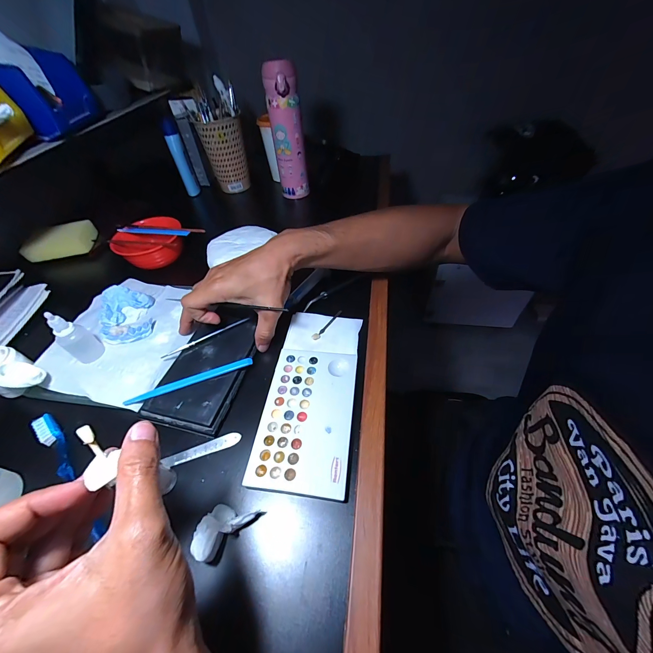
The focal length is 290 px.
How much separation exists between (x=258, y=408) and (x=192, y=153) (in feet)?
2.087

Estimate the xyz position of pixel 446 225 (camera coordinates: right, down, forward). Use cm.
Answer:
(15.0, -12.5, 36.1)

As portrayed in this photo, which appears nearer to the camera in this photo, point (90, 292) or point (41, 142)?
point (41, 142)

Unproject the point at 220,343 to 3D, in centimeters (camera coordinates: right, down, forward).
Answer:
(-13.3, 2.2, 36.6)

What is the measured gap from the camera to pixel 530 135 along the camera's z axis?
0.835m

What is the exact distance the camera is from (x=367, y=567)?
0.730 feet

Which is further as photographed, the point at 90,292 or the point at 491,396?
the point at 491,396

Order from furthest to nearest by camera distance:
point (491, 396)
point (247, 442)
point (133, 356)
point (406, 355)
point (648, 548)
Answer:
point (406, 355) > point (491, 396) > point (133, 356) > point (247, 442) > point (648, 548)

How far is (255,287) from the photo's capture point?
0.328 meters

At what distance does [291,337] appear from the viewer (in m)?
0.369

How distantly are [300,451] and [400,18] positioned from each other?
1.428 ft

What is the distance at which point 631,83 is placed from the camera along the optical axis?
2.248ft

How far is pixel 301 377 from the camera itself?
33.0 centimetres

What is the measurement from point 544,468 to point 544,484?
0.015 metres

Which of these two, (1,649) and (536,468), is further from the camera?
(536,468)

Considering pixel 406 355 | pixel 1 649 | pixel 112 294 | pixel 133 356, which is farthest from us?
pixel 406 355

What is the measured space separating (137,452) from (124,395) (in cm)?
20.2

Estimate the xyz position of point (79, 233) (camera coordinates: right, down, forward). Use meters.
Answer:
(-0.459, -0.172, 0.540)

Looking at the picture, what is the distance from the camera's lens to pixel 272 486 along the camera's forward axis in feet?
0.851

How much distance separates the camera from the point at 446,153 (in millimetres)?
937

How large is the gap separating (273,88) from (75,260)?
18.51 inches

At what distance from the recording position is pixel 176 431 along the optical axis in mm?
309

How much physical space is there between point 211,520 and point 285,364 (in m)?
0.162
